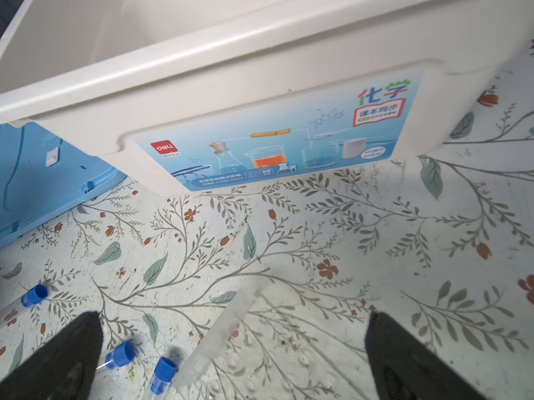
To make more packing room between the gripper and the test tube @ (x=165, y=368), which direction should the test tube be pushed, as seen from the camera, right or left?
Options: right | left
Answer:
left
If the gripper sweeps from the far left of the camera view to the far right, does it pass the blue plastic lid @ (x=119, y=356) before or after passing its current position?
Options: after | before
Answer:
before
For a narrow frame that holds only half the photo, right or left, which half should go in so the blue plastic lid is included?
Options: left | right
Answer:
left
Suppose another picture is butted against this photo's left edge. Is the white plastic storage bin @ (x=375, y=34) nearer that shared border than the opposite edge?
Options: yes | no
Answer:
no
